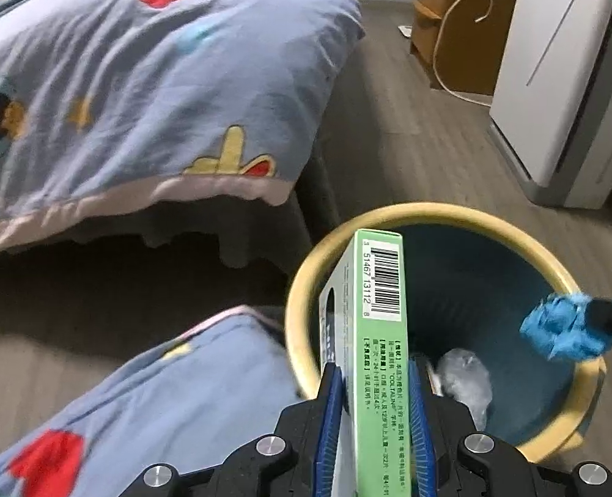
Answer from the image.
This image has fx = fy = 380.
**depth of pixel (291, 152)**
0.292 m.

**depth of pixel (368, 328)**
0.115 m.

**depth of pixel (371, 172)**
0.855 m.

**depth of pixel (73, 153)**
0.380 m.

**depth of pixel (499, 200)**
0.776 m.

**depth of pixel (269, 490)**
0.067 m.

